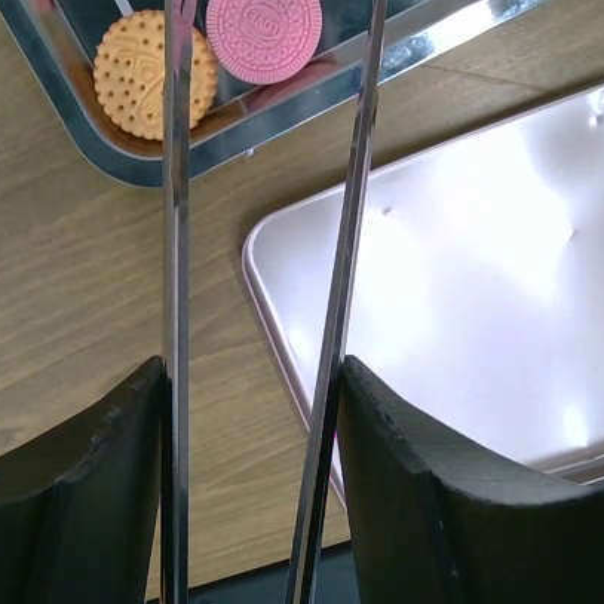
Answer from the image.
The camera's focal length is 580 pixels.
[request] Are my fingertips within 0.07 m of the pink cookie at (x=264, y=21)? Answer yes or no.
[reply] no
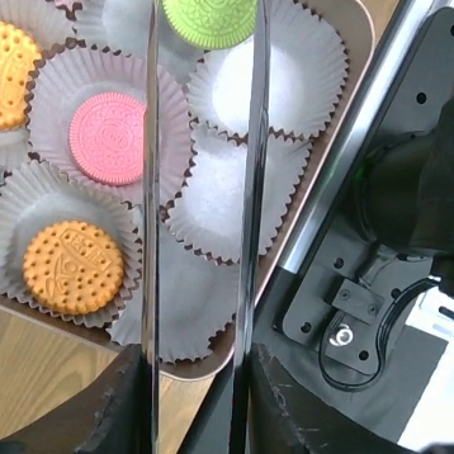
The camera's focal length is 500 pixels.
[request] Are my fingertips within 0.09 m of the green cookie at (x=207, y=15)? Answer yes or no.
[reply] no
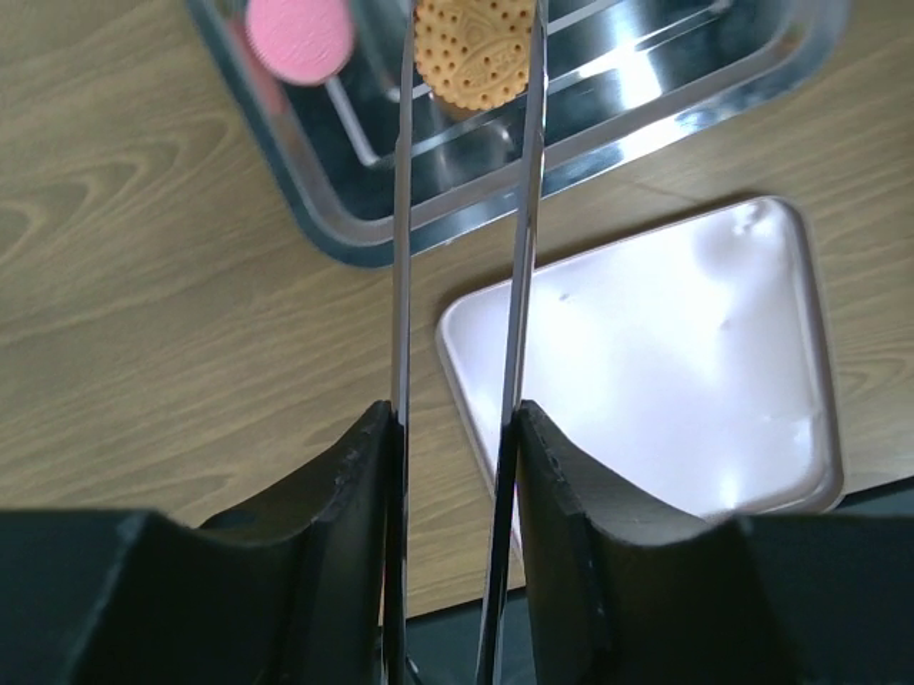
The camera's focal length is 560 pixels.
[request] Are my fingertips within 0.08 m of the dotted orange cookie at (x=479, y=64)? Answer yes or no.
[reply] no
